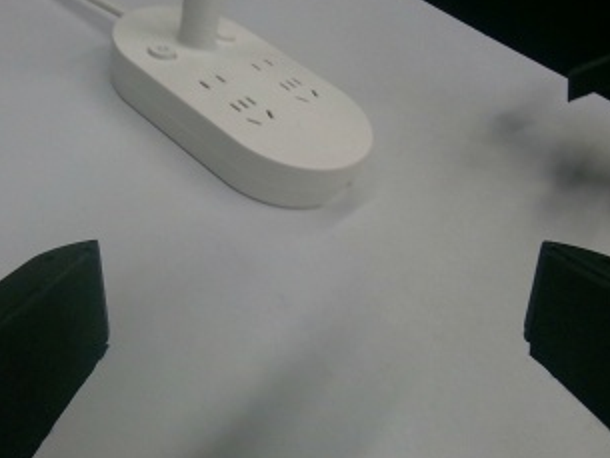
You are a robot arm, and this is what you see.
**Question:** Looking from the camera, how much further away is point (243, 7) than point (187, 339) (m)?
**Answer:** 0.223 m more distance.

